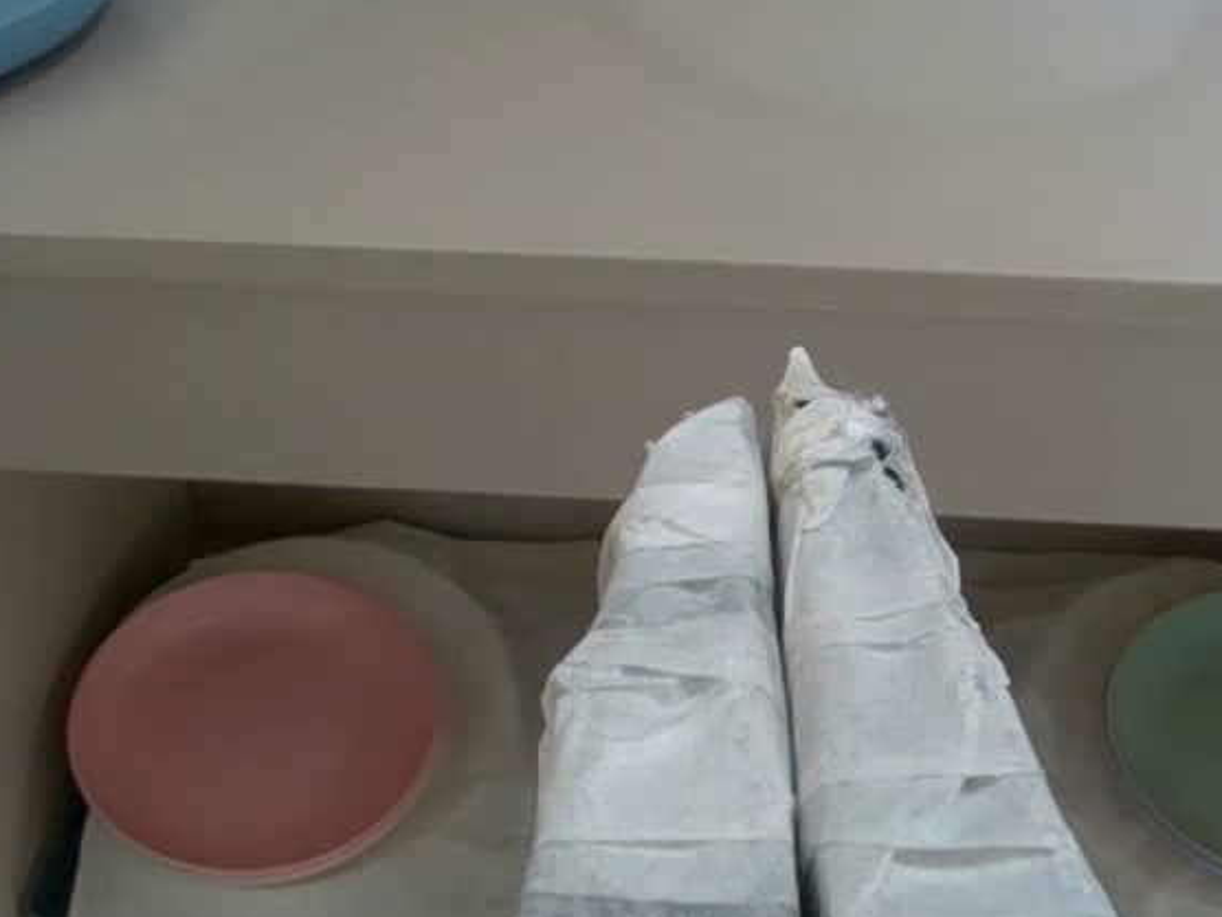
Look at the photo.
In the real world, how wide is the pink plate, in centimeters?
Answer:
Approx. 19 centimeters.
